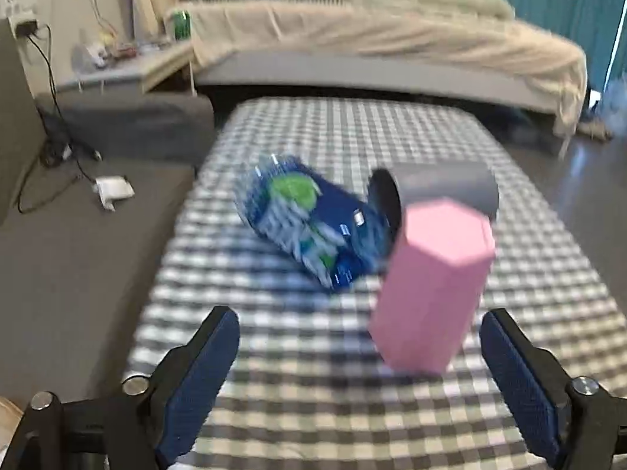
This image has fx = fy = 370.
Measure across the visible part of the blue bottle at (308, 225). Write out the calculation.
Physical span ≈ 6.0 cm
Endpoints: (286, 253), (339, 187)
Apparent span = √((339 − 286)² + (253 − 187)²) = 85 px
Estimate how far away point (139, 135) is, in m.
0.749
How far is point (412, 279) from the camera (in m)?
0.184
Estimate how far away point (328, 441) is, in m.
0.173
